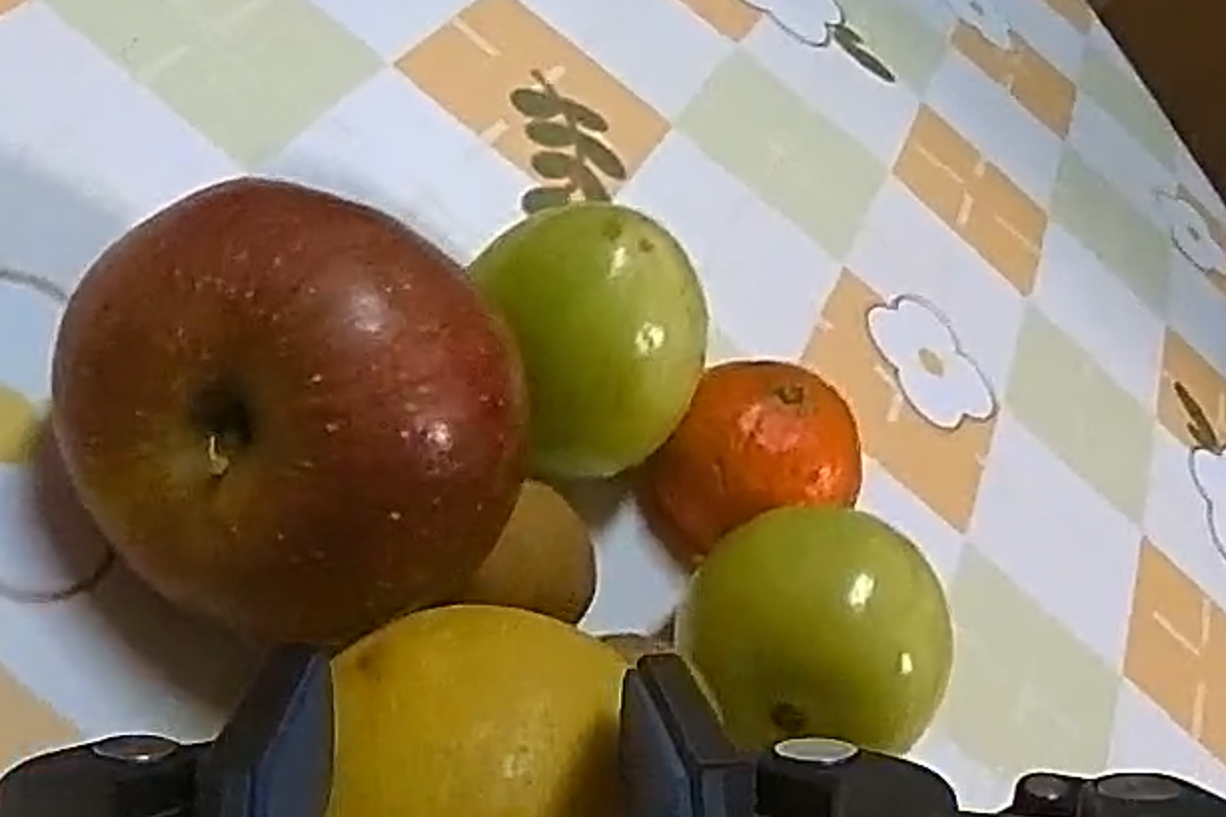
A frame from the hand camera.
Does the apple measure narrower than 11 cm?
yep

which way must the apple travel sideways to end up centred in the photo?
right

